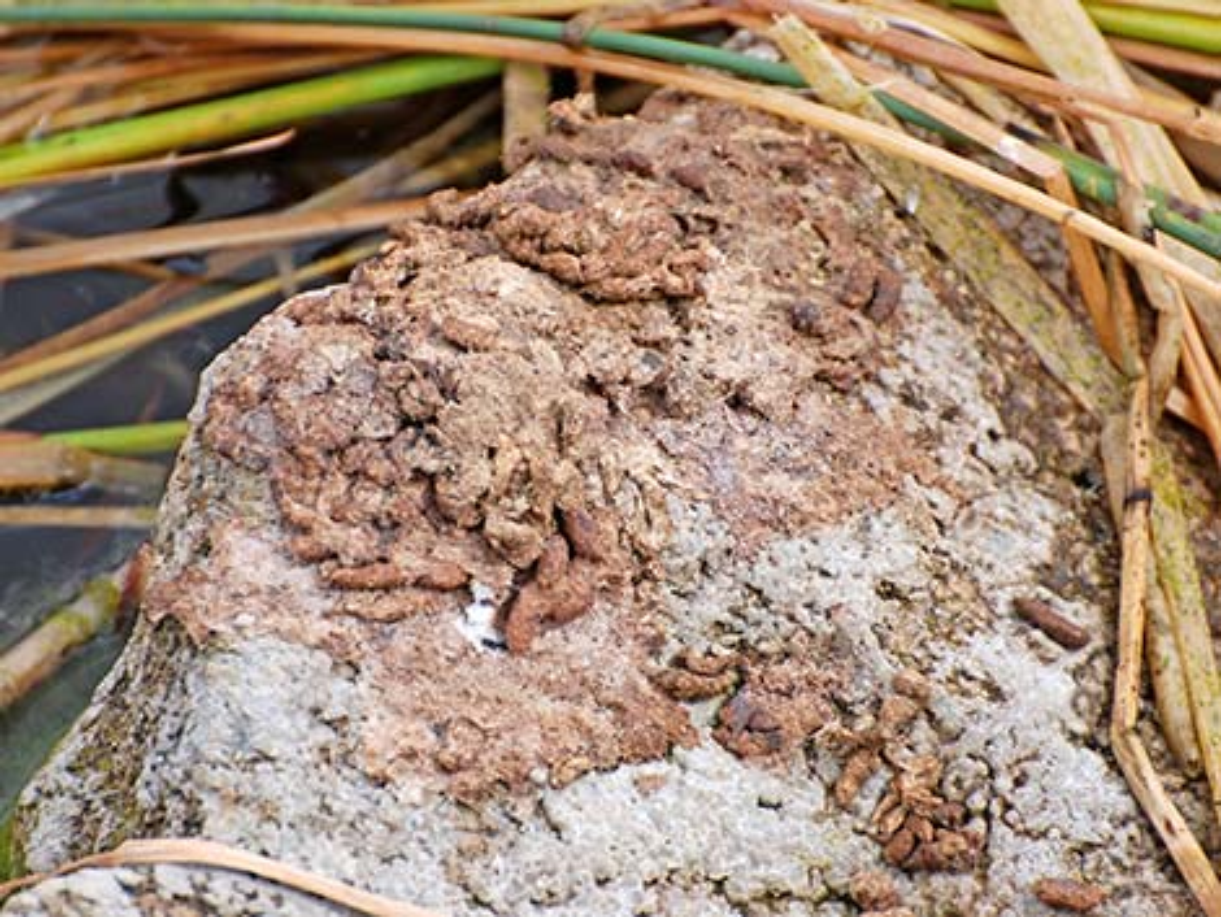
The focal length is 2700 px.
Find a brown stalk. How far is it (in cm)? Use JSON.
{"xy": [523, 107], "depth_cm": 90.3}
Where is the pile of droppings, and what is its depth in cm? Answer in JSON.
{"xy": [565, 442], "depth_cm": 70.2}
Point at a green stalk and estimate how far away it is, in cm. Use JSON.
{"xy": [125, 437], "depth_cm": 86.4}
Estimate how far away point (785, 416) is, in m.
0.735
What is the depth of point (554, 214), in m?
0.744
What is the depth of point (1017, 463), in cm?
76.1
